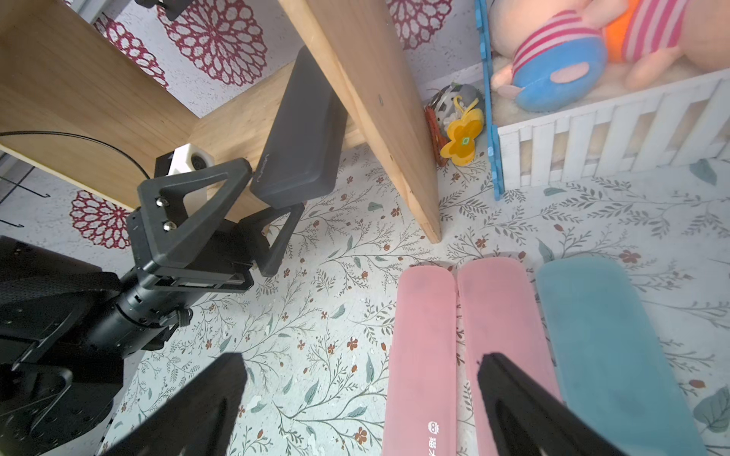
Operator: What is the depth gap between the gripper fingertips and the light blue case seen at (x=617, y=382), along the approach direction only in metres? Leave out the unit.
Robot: 0.080
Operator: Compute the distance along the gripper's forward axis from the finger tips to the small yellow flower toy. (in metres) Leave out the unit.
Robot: 0.327
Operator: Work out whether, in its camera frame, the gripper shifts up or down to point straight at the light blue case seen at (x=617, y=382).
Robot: down
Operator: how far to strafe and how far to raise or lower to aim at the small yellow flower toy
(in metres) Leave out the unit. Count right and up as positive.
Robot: (0.147, 0.037)
